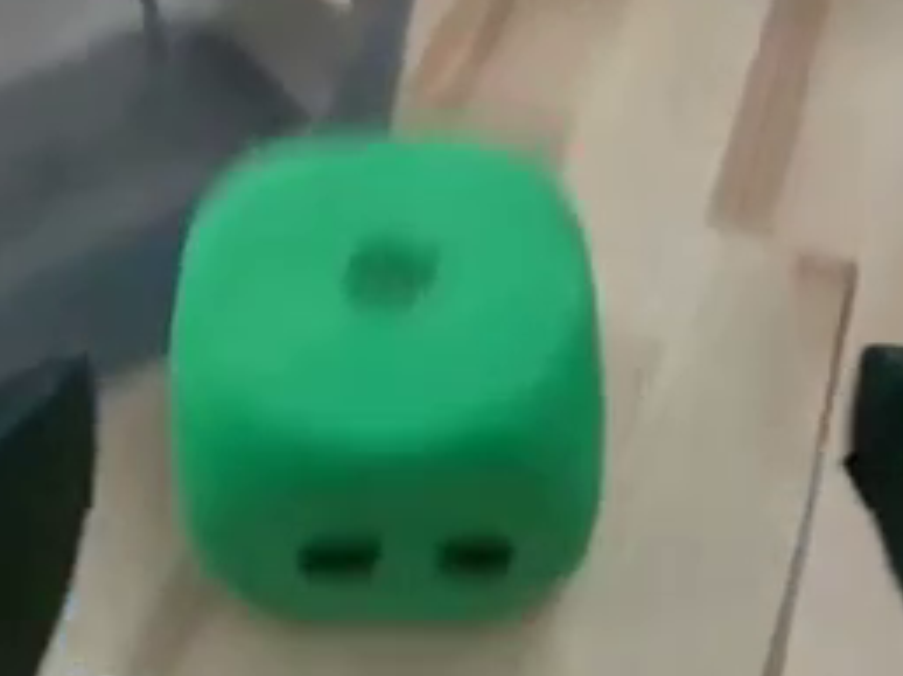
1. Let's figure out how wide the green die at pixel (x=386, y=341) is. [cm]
7.7 centimetres.
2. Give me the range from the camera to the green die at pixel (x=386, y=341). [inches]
7.9 inches.
